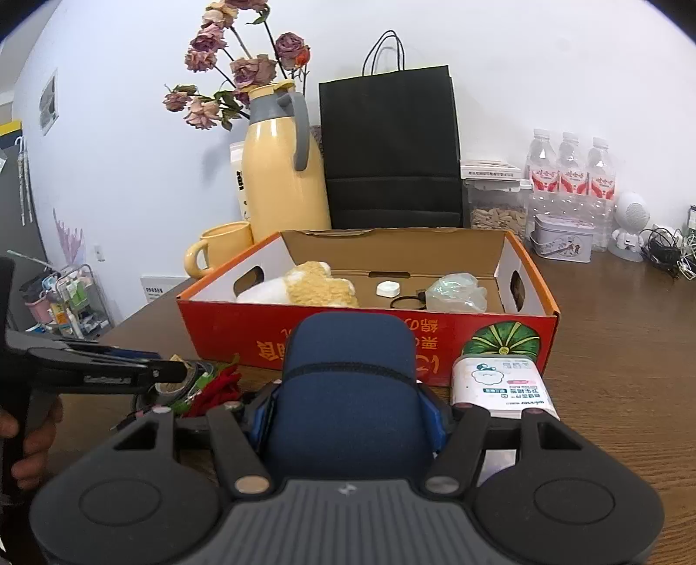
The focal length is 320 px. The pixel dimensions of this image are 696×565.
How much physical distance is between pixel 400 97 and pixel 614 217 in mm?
466

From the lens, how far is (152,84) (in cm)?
71.2

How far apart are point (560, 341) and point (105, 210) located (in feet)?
5.23

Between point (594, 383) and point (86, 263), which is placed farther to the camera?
point (86, 263)

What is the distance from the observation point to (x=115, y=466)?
0.05 metres

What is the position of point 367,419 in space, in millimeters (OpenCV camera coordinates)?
(6, 33, 96)

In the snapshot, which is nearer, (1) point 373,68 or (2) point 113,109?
(1) point 373,68

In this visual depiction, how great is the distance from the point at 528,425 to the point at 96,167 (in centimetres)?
160.5

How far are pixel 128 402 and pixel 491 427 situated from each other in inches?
12.55

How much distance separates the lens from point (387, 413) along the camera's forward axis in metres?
0.10

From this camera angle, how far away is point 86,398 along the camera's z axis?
0.26 m

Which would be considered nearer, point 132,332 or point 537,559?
point 537,559

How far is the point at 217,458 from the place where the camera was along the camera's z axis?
0.07 meters

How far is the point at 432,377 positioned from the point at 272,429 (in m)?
0.17

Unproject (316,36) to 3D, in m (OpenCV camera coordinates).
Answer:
(-0.074, -0.623, 0.524)

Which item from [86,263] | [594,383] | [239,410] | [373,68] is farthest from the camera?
[86,263]

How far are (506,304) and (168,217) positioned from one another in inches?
41.54

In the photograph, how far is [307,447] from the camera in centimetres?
9.0

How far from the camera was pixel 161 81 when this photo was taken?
70.0 cm

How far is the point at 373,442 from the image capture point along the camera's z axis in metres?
0.09

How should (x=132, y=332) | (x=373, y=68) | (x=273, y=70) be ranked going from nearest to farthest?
(x=132, y=332) → (x=273, y=70) → (x=373, y=68)

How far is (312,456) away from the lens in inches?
3.51

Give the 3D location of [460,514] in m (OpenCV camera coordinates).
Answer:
(0.019, 0.035, 0.046)
